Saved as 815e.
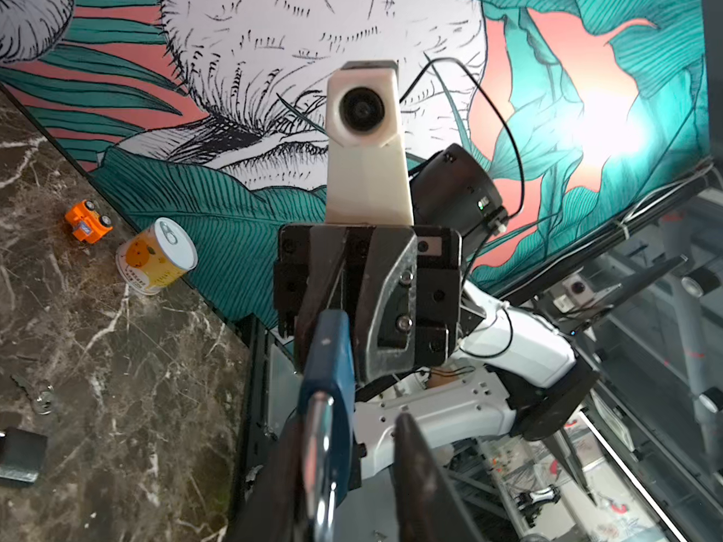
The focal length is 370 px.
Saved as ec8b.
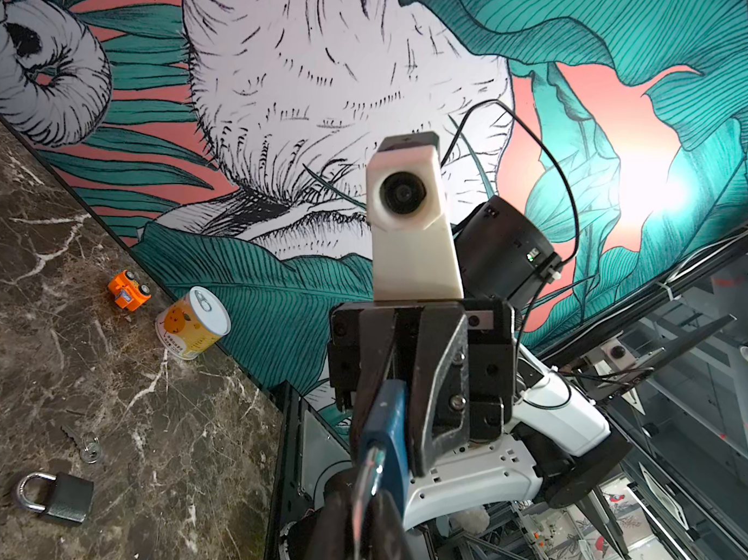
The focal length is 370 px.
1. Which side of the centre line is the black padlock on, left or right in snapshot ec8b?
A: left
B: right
A
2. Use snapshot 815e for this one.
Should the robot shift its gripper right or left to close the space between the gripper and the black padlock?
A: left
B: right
A
